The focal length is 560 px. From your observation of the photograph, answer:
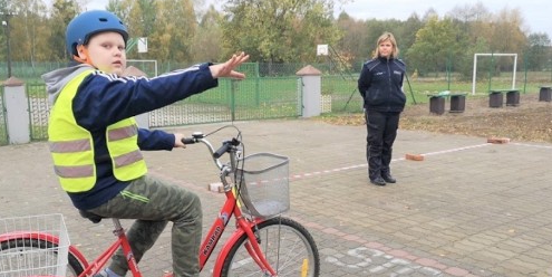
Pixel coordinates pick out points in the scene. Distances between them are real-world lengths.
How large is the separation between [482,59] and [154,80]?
33363 millimetres

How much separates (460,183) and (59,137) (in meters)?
5.81

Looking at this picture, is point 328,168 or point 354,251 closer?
point 354,251

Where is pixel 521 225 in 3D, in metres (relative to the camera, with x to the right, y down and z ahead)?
(2.41, 0.85, 5.44)

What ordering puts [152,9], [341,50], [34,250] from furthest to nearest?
[152,9], [341,50], [34,250]

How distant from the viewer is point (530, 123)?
14275 millimetres

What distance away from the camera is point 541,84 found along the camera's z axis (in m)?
30.0

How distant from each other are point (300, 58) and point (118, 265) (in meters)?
34.5

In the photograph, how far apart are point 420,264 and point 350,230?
3.28ft

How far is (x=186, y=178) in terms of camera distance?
7.84 m

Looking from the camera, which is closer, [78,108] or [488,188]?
[78,108]

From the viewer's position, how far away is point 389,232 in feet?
17.1

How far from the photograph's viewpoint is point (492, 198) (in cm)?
647

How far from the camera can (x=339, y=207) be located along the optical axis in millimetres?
6145

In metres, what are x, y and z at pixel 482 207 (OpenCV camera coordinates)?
(2.27, 0.76, 6.09)

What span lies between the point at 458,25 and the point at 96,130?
5483cm

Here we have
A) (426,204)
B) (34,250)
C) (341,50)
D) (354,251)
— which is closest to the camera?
(34,250)

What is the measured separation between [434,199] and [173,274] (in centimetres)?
420

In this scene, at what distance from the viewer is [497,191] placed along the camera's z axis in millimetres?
6802

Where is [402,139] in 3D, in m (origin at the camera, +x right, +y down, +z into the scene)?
(2.62, 0.01, 11.53)

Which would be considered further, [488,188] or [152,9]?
[152,9]

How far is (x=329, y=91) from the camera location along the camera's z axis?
17.0 metres

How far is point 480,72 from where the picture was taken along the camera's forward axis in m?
32.0
